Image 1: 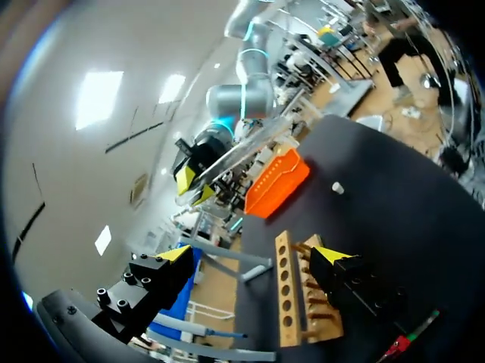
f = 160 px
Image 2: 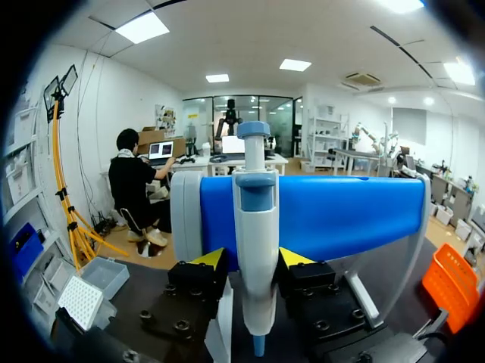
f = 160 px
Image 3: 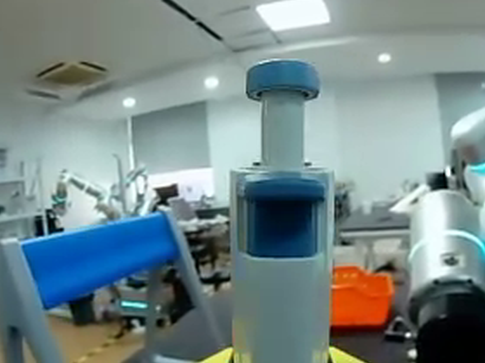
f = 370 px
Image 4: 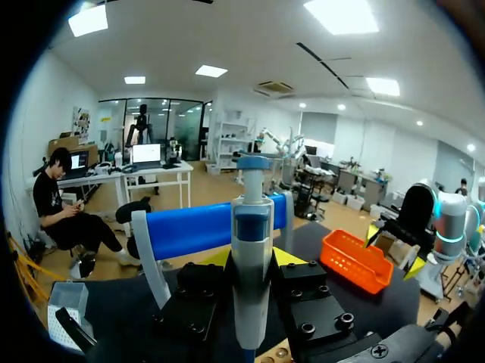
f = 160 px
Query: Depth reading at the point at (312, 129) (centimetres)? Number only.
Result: 554
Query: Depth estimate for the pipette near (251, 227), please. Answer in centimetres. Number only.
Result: 8
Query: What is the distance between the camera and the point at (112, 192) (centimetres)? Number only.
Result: 227
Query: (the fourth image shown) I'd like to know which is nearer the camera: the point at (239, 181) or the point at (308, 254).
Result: point at (308, 254)
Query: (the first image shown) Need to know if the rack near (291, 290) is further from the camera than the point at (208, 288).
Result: no
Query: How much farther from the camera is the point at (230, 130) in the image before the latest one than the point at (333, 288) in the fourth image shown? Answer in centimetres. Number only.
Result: 562
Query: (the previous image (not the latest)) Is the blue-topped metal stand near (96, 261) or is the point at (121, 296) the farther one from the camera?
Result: point at (121, 296)
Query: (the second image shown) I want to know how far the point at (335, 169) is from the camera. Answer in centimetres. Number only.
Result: 308
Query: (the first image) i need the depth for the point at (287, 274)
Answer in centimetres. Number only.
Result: 27
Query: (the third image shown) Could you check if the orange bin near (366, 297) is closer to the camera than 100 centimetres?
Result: yes
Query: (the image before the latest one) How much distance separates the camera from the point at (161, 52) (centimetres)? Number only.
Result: 395
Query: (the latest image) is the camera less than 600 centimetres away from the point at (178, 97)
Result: yes
